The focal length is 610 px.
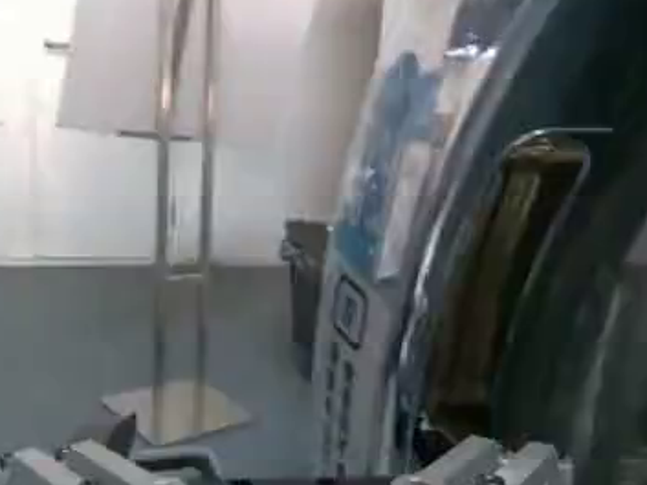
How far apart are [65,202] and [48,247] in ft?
0.79

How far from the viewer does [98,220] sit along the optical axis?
2909 millimetres

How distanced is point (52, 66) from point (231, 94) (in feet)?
5.80

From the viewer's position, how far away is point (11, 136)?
8.994 ft

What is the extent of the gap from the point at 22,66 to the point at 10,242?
831 millimetres

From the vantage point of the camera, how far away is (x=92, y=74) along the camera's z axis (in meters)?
1.23

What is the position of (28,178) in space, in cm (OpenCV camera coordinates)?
(-142.1, -31.1, 278.4)

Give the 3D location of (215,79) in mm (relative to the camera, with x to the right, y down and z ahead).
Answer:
(-253, -374, 1403)

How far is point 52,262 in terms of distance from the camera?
113.32 inches

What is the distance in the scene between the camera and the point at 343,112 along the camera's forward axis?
2998mm

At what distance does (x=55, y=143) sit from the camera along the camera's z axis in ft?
9.23

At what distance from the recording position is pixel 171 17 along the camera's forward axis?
1.30 m

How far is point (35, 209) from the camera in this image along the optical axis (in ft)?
9.21

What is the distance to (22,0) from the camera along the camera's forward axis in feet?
8.84

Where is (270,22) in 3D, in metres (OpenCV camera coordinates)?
(-0.132, -0.520, 1.469)
